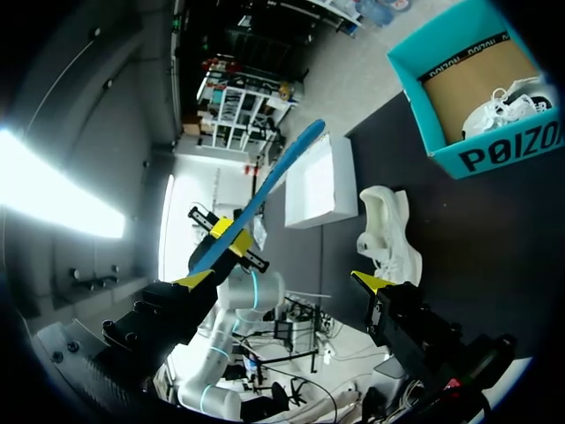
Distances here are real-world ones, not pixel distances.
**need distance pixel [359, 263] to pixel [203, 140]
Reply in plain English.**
Measured in 3D, the distance from pixel [359, 263] to pixel [203, 140] is 551 cm.

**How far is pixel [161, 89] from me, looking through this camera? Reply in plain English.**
The camera is separated from pixel [161, 89] by 268 cm.

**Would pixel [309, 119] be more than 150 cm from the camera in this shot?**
Yes

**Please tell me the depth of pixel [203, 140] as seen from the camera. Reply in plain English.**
Along the camera's viewing axis, pixel [203, 140] is 488 cm out.

